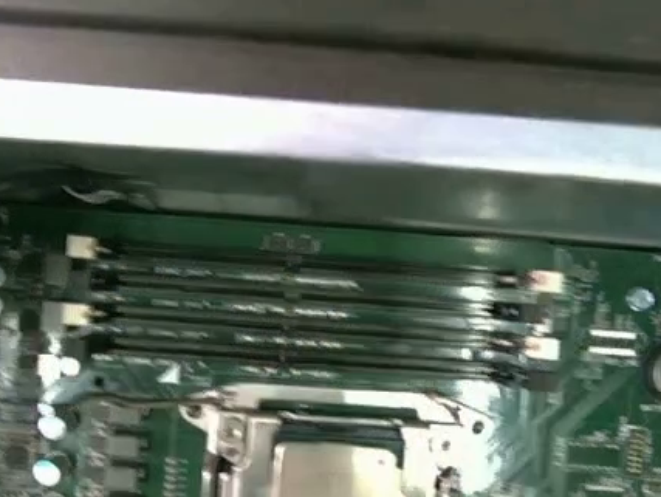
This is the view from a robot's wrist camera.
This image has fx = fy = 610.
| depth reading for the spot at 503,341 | 0.203 meters |
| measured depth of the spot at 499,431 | 0.206 meters |
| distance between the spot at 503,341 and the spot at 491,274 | 0.022 meters |
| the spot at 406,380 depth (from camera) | 0.202 meters |
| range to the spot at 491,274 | 0.206 meters |
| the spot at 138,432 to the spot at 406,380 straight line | 0.089 meters |
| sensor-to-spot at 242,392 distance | 0.197 meters |
